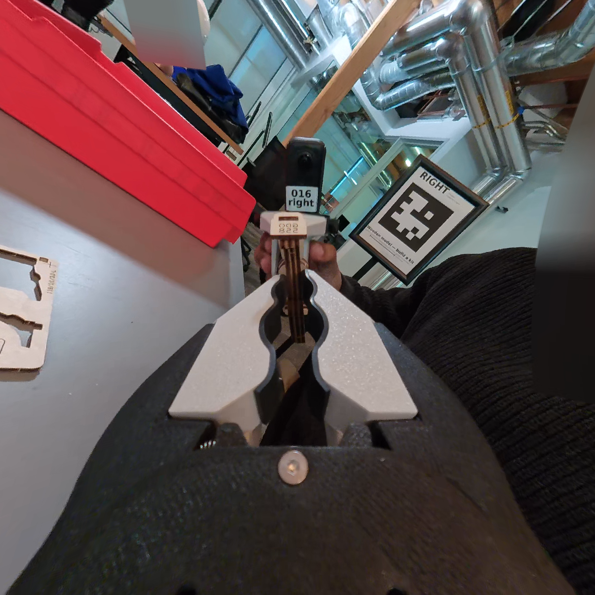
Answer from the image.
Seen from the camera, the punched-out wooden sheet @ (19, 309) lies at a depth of 5.5in.
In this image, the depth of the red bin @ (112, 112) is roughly 10.7in.
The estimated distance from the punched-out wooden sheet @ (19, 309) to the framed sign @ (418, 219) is 33.4in.
